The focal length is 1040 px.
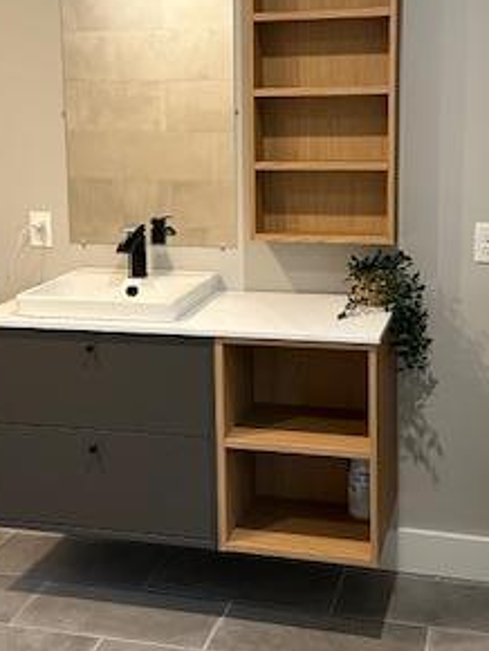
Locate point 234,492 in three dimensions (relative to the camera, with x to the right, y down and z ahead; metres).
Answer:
(-0.03, 0.50, 3.17)

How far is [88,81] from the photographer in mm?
3452

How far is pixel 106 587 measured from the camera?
3407 millimetres

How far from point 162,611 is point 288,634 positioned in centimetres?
40

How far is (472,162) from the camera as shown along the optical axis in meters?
3.19

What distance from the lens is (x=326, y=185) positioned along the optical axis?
10.9 feet

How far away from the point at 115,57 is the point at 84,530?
1532mm

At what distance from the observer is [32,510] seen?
3.23 metres

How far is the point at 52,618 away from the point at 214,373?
919 millimetres

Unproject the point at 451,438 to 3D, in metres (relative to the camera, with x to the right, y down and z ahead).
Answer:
(0.66, 0.36, 3.39)

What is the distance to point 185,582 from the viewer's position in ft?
11.2

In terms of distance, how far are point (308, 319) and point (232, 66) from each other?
896mm

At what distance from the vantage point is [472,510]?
3.43 meters

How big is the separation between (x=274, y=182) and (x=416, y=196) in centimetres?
46

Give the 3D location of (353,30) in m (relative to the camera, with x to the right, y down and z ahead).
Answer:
(0.34, -0.92, 3.18)

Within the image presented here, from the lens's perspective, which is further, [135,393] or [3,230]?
[3,230]

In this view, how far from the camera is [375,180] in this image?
128 inches

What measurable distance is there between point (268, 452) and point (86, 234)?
97 cm

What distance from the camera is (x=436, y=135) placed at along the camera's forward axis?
10.5ft
